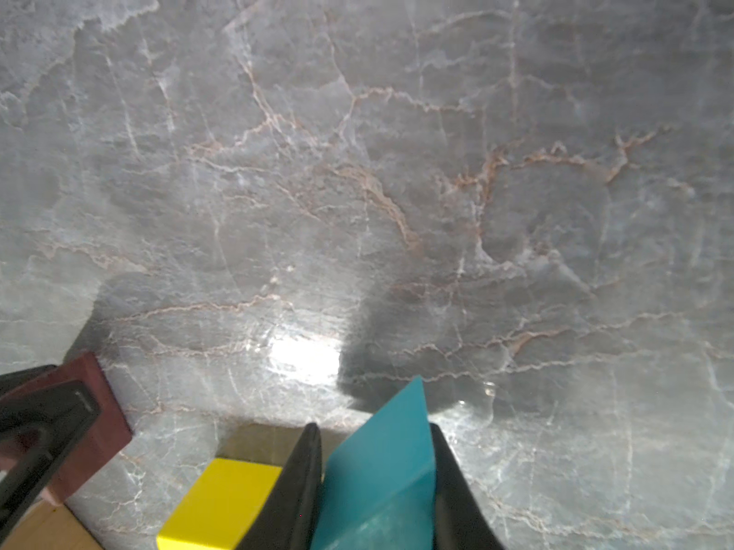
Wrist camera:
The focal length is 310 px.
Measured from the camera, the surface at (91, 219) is 11cm away.
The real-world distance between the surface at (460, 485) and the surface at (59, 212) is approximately 15cm.
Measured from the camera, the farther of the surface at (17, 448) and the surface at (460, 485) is the surface at (17, 448).
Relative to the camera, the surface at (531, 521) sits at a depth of 11cm.
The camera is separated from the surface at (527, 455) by 10cm.
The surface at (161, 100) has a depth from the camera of 9cm.
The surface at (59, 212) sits 11cm from the camera.
